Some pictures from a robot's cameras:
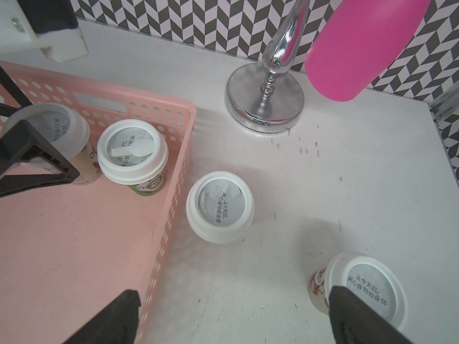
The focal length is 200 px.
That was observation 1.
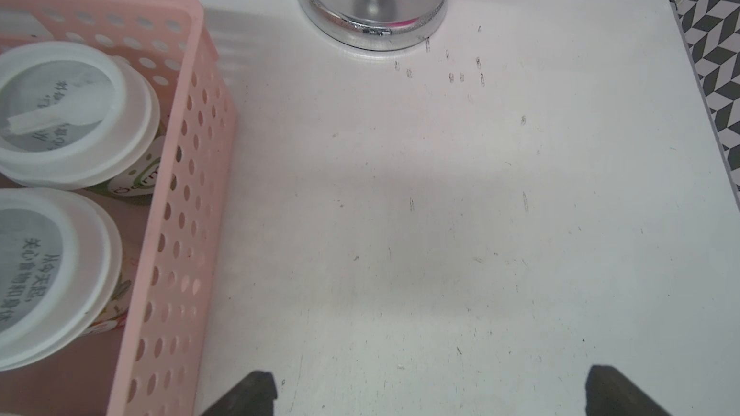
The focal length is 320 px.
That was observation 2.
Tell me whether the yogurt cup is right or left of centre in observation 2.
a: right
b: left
b: left

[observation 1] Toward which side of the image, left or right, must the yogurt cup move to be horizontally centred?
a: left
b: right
b: right

